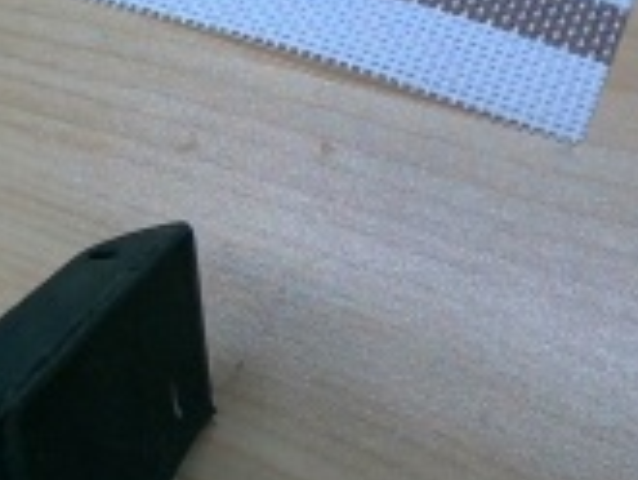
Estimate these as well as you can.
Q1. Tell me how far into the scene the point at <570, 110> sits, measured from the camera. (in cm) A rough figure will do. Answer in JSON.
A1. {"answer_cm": 12}

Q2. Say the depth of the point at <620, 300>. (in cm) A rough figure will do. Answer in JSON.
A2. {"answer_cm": 10}

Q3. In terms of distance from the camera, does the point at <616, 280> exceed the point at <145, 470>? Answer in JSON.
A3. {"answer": true}

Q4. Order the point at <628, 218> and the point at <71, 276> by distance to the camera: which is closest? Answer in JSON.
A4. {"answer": "point at <71, 276>"}

